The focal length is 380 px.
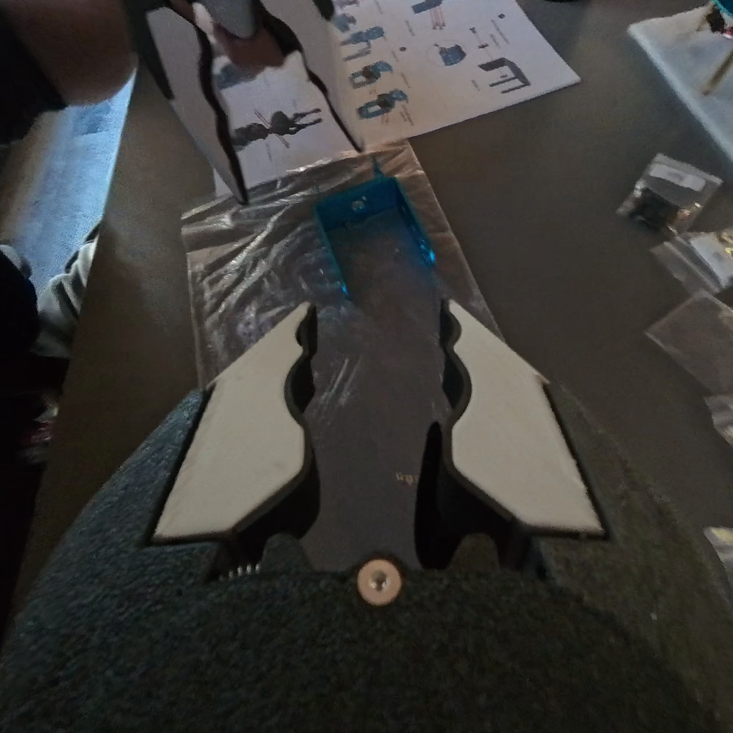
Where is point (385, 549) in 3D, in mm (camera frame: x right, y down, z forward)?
(10, 85, 185)

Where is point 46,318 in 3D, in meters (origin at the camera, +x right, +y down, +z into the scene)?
(-0.345, -0.056, 0.423)

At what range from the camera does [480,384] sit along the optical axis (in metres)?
0.092

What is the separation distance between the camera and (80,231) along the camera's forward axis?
4.568ft

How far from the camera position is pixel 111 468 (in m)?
0.221

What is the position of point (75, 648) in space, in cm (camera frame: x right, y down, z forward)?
(-3.7, 3.6, 5.3)

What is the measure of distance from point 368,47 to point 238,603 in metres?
0.405

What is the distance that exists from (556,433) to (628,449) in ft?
0.454

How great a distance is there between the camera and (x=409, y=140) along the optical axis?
10.63 inches

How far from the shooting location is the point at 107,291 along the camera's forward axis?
10.41 inches

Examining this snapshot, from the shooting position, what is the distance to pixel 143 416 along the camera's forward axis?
22.9 cm

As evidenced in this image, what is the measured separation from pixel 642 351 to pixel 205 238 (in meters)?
0.284

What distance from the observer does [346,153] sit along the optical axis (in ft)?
0.897

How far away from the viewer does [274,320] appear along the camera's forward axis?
0.775ft

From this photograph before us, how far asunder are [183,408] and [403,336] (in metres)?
0.148

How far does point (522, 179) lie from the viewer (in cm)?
24.3

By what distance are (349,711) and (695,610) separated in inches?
1.90

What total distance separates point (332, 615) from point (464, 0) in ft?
1.485
